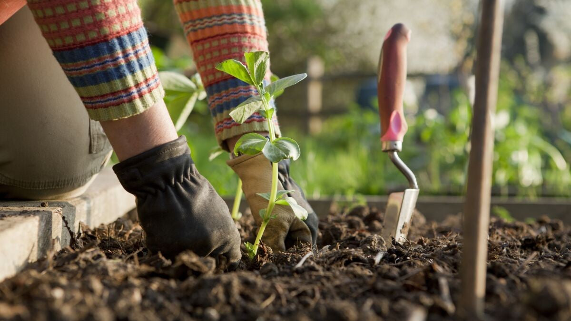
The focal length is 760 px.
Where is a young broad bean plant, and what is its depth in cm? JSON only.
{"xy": [259, 141], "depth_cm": 79.8}
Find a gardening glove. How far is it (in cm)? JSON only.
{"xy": [179, 204], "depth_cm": 77.1}
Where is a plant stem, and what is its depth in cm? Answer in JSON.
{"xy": [274, 178], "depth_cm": 82.7}
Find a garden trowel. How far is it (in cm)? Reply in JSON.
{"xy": [396, 128], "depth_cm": 92.8}
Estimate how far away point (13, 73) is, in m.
0.925
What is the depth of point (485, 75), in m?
0.606
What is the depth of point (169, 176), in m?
0.770
